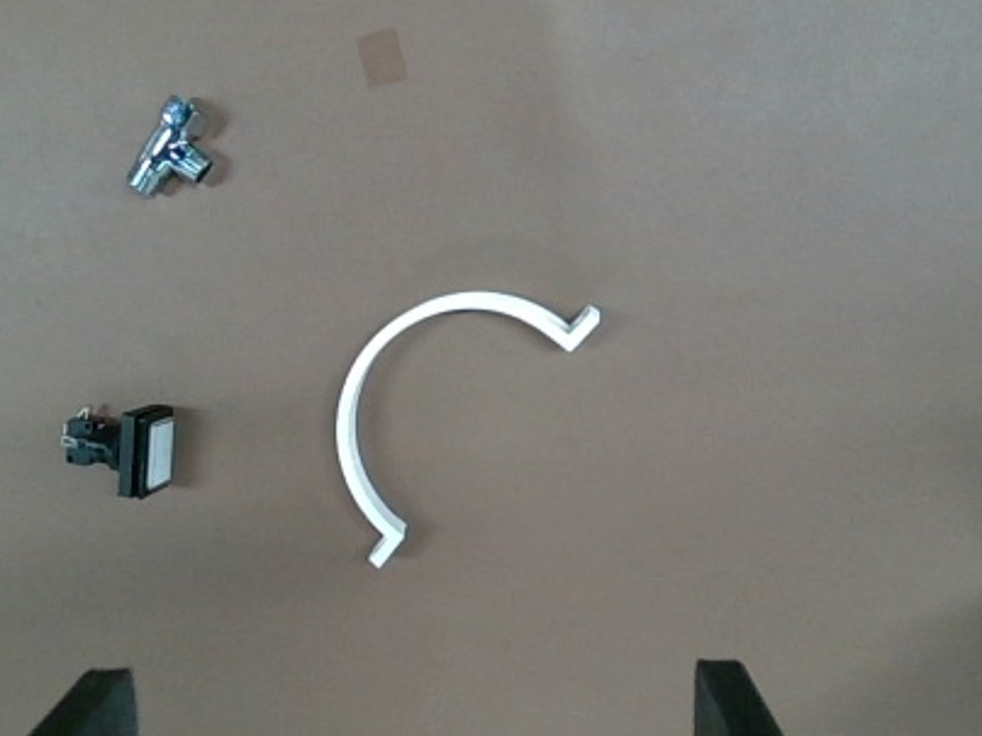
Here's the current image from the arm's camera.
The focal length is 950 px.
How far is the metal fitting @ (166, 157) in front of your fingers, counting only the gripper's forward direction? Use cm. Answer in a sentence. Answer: For the fingertips to be even with the metal fitting @ (166, 157), the arm must advance 38 cm.
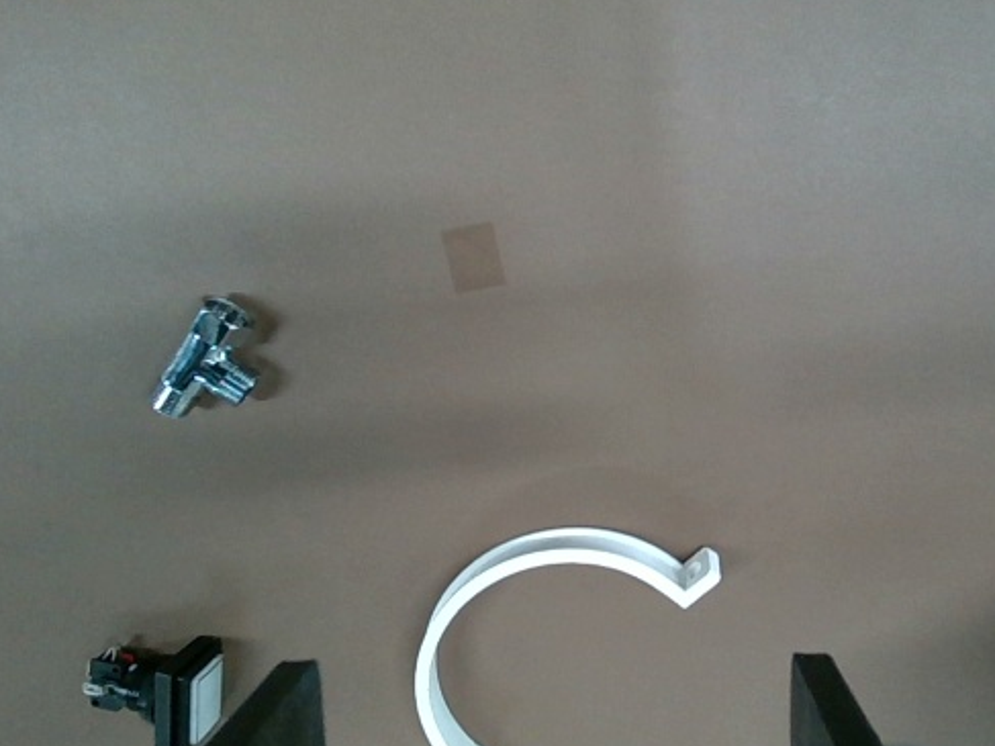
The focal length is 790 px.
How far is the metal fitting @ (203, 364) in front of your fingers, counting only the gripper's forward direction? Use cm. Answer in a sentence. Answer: For the fingertips to be even with the metal fitting @ (203, 364), the arm must advance 20 cm.
